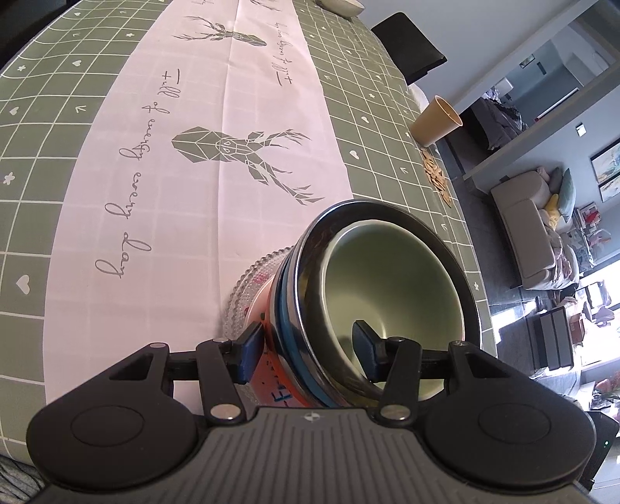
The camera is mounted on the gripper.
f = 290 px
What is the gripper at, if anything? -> Its fingers are at the stack of nested bowls, with one finger inside the top bowl and one outside.
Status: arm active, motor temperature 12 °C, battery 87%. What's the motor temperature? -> 12 °C
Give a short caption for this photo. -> A gripper reaches for a stack of bowls on a table with a deer-patterned runner.
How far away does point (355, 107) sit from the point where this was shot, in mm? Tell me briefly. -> 428 mm from the camera.
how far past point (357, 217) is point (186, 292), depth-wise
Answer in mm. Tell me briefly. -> Point (186, 292) is 48 mm farther back.
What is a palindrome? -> A palindrome is a word or phrase that reads the same forwards and backwards.
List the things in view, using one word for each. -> Bowls, cup, table, runner, chair, sofa, cushions, gripper
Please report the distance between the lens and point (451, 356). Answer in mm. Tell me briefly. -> About 86 mm from the camera.
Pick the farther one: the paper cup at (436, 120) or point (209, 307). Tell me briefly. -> The paper cup at (436, 120) is further.
